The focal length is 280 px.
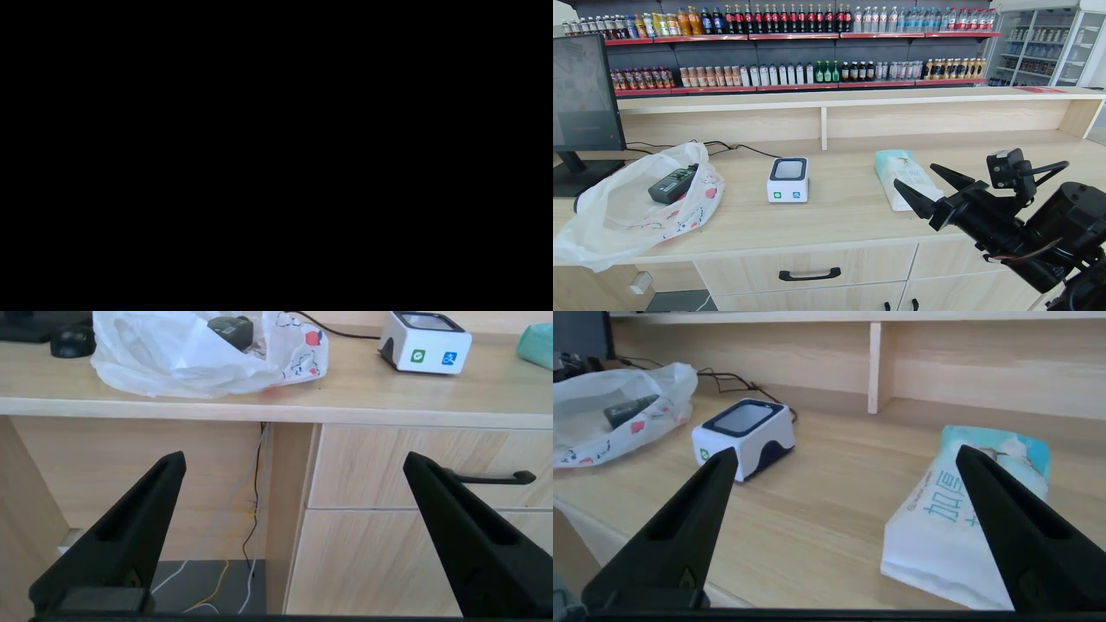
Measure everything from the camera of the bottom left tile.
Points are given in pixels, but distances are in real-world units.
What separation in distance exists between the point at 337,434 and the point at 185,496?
0.723 m

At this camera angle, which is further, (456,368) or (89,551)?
(456,368)

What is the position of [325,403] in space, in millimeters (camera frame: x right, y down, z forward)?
(57, -76, 309)

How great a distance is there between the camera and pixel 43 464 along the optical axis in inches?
32.78

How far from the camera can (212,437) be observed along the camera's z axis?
2.609ft

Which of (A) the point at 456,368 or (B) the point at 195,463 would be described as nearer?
(A) the point at 456,368

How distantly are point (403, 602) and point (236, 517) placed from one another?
0.587 metres

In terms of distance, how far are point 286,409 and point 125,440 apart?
0.665 metres

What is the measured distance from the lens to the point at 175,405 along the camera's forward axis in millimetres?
278

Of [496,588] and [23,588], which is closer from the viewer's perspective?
[496,588]

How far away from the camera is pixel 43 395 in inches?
10.77

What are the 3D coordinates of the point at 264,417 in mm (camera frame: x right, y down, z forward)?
(-11, -58, 294)

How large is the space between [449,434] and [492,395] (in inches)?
3.61

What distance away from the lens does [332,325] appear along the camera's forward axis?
0.620 metres

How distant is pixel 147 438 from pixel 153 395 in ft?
1.843

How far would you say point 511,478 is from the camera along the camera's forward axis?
363 mm

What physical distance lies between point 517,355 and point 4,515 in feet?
4.061

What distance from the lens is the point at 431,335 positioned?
0.380 metres

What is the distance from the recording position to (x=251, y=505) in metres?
0.963

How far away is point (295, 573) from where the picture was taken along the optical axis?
505 mm

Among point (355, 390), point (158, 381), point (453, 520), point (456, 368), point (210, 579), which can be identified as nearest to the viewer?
point (453, 520)

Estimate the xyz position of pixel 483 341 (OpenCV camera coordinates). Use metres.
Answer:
(0.430, -0.268, 0.562)

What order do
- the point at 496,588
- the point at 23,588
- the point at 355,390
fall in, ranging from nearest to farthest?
1. the point at 496,588
2. the point at 355,390
3. the point at 23,588
